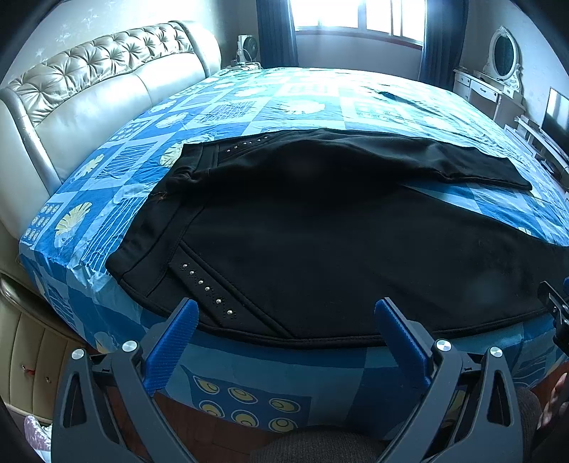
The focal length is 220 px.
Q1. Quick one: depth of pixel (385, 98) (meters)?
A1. ~0.631 meters

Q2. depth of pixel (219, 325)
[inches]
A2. ~6.8 inches

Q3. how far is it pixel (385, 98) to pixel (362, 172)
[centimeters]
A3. ~61.7 centimeters

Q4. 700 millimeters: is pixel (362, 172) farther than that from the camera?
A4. no

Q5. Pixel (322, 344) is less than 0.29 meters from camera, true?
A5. yes

